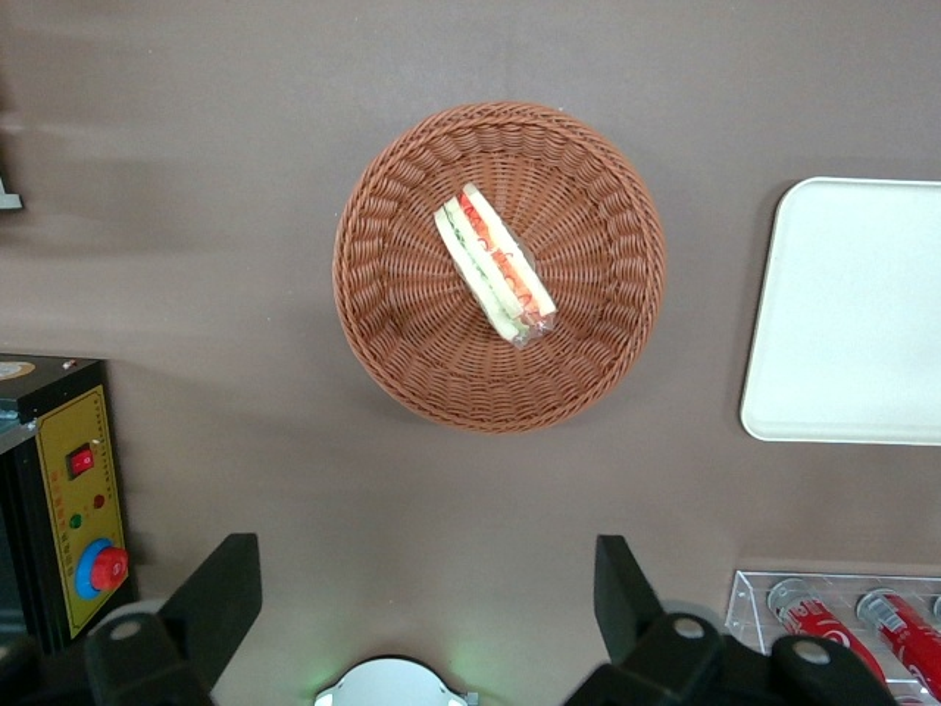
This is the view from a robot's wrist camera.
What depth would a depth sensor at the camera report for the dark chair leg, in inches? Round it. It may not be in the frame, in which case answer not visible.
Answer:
not visible
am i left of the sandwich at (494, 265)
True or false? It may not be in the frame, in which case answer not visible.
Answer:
true
